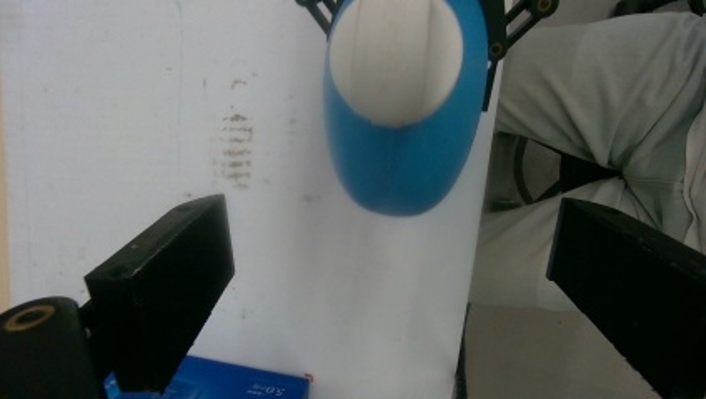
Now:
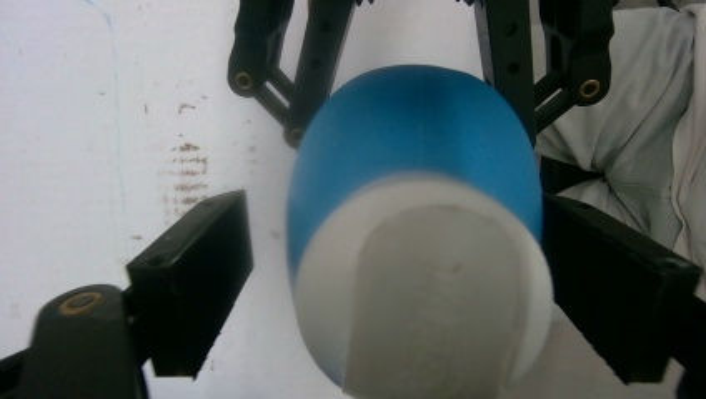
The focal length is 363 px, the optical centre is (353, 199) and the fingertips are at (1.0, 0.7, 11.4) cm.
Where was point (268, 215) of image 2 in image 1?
[302, 178]
